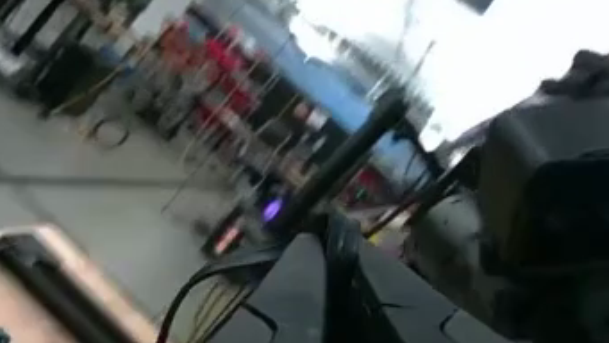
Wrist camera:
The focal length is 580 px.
(1) I want to know how far the spot at (333,13) is from the spot at (547,152). Report lengths in metres. Round it.
Solution: 5.1m
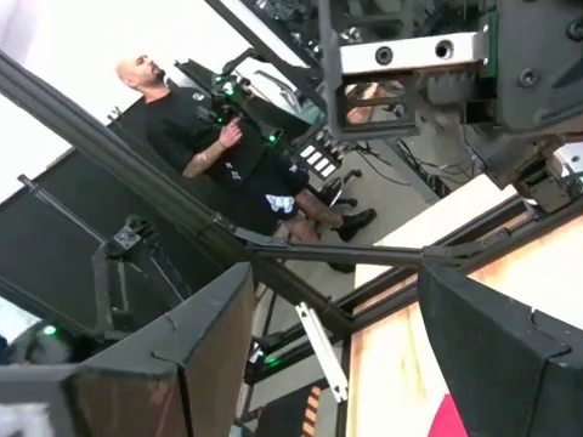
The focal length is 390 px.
(2) I want to know how far the spot at (405,308) is from the spot at (174,40). Report lengths in metres. Round it.
Solution: 3.4m
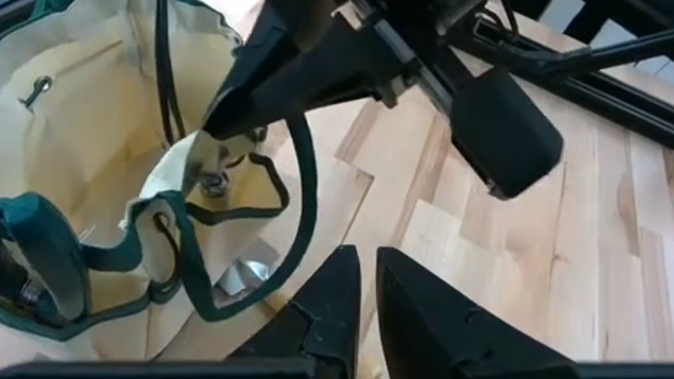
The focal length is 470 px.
(3) I want to know how far the spot at (303,28) is from the spot at (540,38). Report lengths in metres. Round it.
Solution: 0.6m
